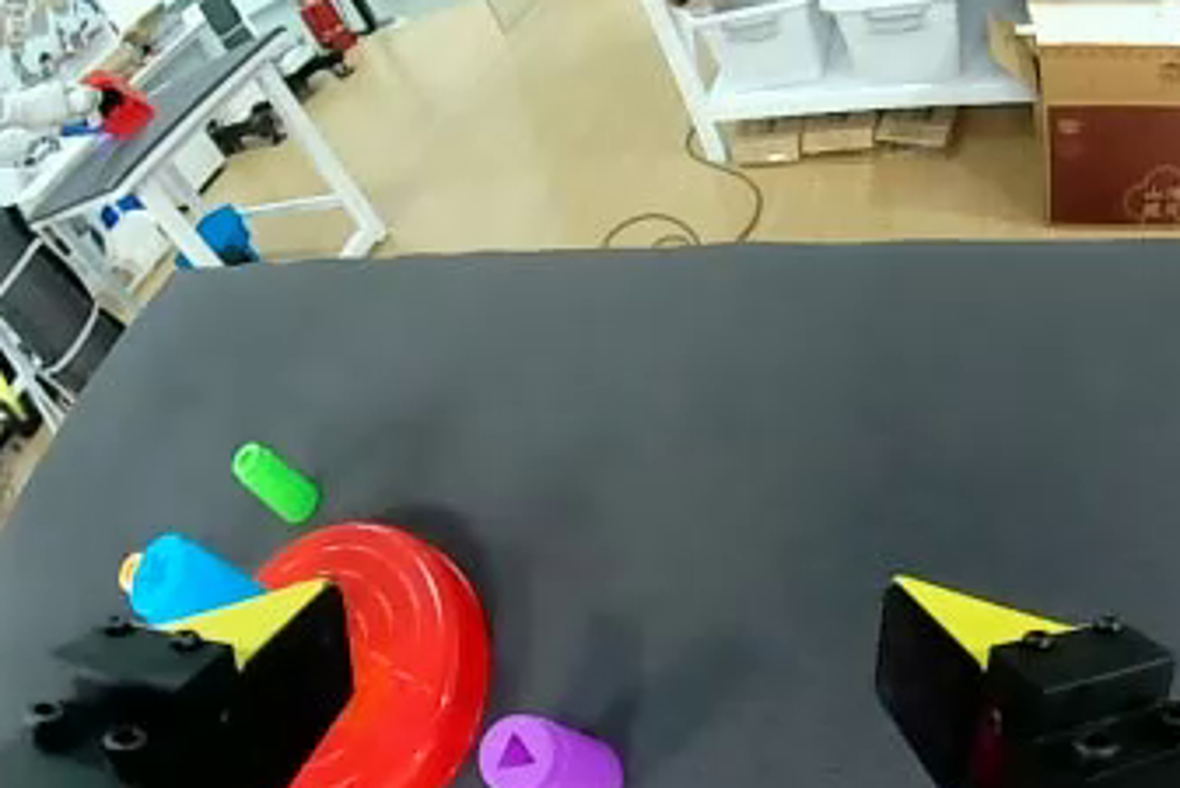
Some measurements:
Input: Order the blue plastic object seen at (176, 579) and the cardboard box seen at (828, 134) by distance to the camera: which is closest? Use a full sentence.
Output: Depth-wise, of the blue plastic object seen at (176, 579) and the cardboard box seen at (828, 134), the nearer is the blue plastic object.
